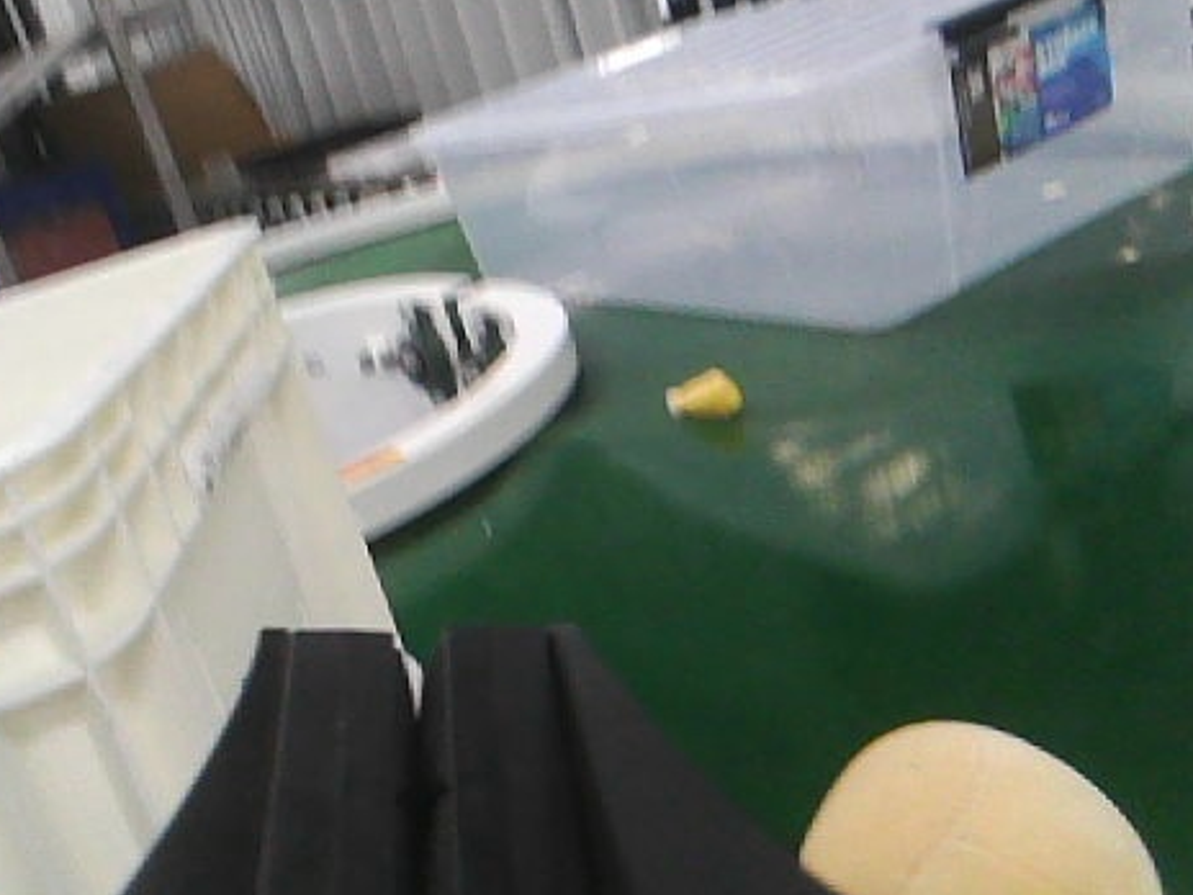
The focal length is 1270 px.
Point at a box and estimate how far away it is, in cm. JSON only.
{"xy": [772, 163], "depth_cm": 83.1}
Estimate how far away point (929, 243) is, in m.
0.826
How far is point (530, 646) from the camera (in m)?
0.113
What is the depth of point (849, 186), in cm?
79.2
